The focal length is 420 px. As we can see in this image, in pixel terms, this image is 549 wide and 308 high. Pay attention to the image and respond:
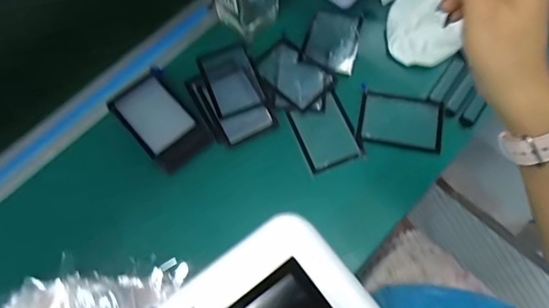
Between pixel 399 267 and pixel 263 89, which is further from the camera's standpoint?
pixel 399 267

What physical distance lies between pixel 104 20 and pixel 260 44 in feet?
0.645

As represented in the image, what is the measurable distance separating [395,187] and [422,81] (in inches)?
4.79

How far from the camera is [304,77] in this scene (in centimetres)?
45.3

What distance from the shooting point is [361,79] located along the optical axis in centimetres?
44.9

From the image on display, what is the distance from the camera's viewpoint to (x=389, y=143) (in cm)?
42.3

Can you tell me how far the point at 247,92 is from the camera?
0.448 meters

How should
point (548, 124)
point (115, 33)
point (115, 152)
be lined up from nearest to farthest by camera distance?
point (548, 124), point (115, 152), point (115, 33)

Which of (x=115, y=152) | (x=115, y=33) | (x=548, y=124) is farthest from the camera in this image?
(x=115, y=33)

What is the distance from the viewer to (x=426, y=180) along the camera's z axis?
1.349 feet

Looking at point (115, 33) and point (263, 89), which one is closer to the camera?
point (263, 89)

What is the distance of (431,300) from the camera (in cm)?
45.4

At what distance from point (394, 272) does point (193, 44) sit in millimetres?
359

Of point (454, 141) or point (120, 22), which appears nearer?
point (454, 141)

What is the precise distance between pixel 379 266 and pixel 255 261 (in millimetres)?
355

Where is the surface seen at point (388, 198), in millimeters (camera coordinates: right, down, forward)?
(108, 43, 404)

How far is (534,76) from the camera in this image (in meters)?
0.286

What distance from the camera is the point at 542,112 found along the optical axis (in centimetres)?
29.3

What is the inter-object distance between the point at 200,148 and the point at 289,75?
12.3 centimetres

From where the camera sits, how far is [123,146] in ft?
1.400

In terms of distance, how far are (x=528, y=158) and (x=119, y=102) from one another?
0.358 metres

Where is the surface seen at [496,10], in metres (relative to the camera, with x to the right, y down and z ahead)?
(0.146, -0.094, 0.279)

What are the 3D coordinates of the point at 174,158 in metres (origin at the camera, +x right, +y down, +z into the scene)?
(-0.097, 0.005, 0.412)
